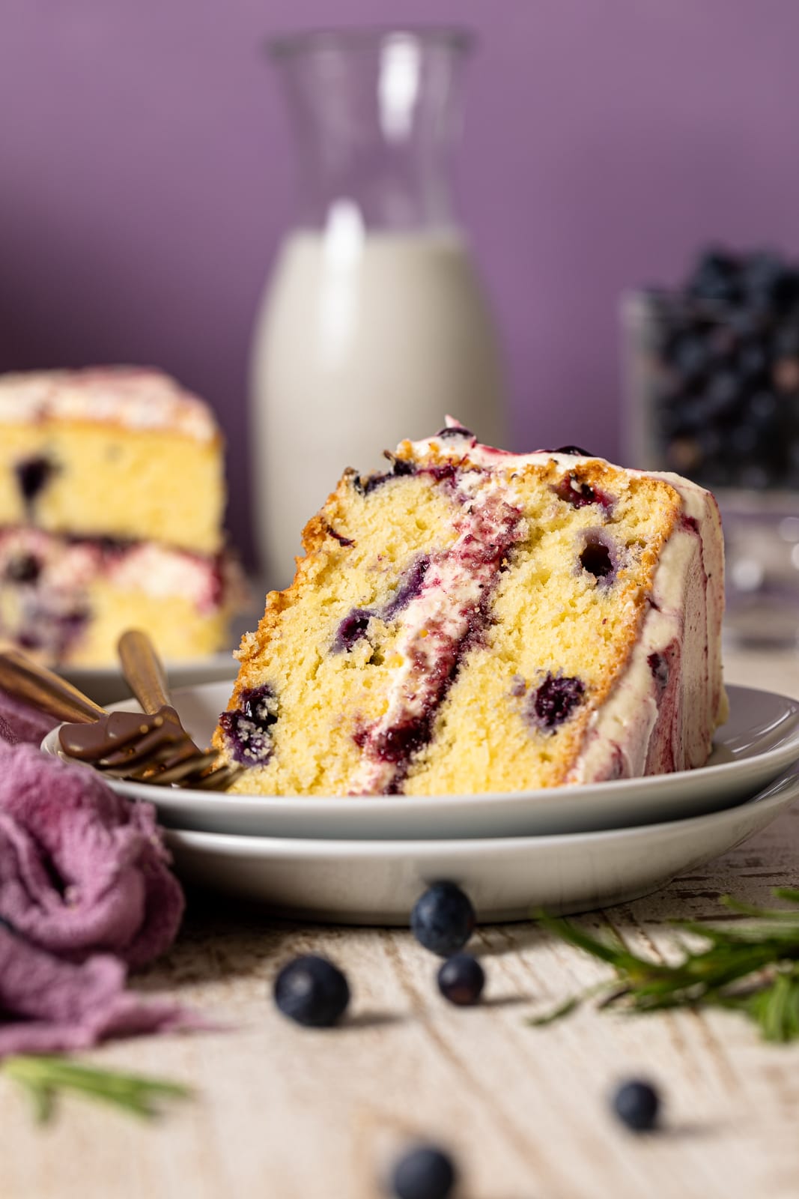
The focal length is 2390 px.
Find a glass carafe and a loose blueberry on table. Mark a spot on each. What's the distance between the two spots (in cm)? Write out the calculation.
Glass carafe: pixel (365, 279), depth ≈ 88.7 cm
Loose blueberry on table: pixel (311, 992), depth ≈ 43.0 cm
Gap across the image ≈ 18.9 cm
Depth gap = 88.7 - 43.0 = 45.7 cm
Distance = √(gap across the image² + depth gap²) = √(18.9² + 45.7²) = 49.5 cm
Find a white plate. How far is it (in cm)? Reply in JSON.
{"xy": [176, 674], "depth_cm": 66.4}
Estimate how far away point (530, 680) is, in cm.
49.5
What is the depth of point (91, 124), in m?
0.988
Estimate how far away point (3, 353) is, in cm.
100.6
